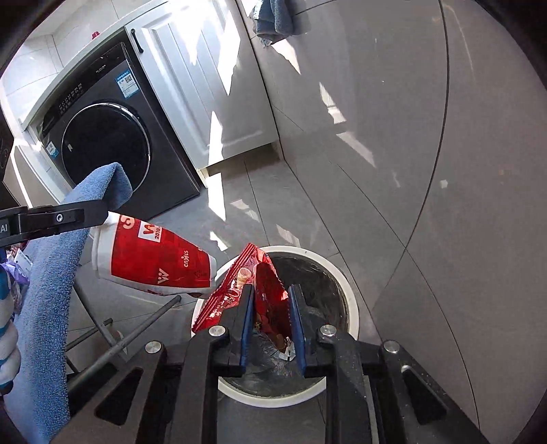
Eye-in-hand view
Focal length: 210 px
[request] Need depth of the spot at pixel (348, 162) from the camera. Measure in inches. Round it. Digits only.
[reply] 13
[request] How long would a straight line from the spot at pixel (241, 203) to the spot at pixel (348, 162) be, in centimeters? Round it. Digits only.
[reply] 59
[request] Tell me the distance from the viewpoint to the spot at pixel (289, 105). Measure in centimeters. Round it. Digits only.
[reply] 51
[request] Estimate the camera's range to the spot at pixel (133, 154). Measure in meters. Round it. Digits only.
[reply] 0.68
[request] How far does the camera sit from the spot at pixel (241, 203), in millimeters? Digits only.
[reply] 859
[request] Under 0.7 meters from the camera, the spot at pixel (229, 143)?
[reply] no
